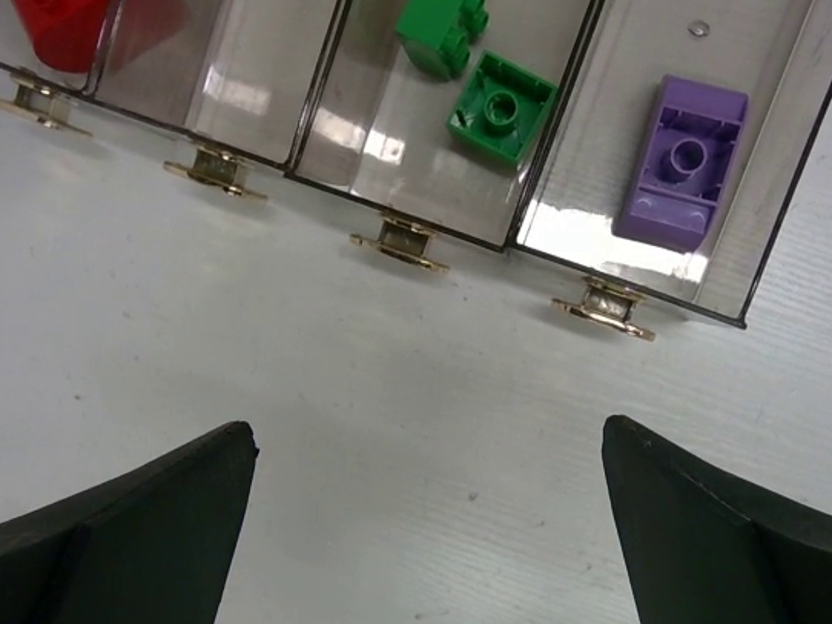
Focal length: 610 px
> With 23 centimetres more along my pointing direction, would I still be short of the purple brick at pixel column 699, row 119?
Nope
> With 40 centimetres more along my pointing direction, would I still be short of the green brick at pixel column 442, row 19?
Nope
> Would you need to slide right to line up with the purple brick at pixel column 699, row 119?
Yep
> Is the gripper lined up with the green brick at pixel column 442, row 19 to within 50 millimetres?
Yep
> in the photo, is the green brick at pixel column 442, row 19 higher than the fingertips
Yep
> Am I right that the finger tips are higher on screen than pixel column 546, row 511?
Yep
